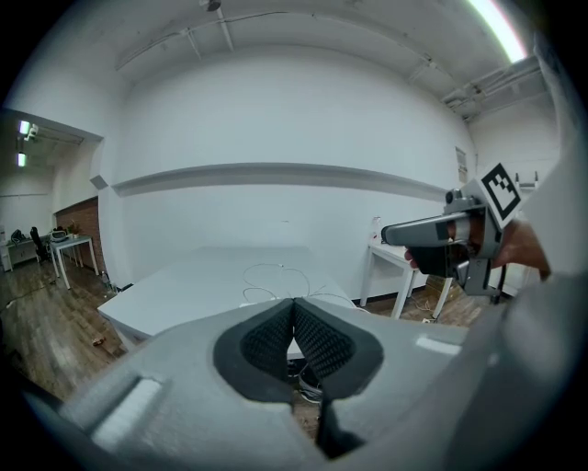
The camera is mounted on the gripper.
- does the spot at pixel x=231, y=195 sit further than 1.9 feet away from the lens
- Yep.
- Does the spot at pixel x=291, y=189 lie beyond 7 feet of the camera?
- Nope.
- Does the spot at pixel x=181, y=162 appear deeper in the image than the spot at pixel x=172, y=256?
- Nope.
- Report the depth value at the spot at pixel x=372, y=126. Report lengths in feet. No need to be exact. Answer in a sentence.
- The depth is 3 feet.
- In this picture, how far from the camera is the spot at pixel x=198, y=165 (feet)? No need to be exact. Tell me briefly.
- Looks like 3 feet.
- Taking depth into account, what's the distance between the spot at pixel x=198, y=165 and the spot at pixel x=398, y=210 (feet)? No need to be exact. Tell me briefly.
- Somewhere around 7 feet.
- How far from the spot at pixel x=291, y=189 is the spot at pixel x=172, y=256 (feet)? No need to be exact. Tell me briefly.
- About 5 feet.
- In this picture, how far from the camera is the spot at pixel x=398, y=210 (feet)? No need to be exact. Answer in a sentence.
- It's about 4 feet away.
